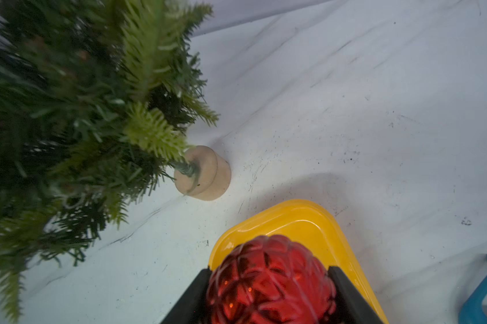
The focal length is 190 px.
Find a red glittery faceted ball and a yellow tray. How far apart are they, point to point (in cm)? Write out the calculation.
Red glittery faceted ball: at (271, 291), depth ~ 6.5 cm
Yellow tray: at (298, 219), depth ~ 28.0 cm
Gap in the image plane ~ 5.1 cm
Depth gap = 28.0 - 6.5 = 21.5 cm
Distance = sqrt(gap in the image plane**2 + depth gap**2) = sqrt(5.1**2 + 21.5**2) = 22.1 cm
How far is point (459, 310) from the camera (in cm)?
21.4
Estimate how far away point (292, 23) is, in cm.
40.6
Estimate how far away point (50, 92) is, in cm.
10.0
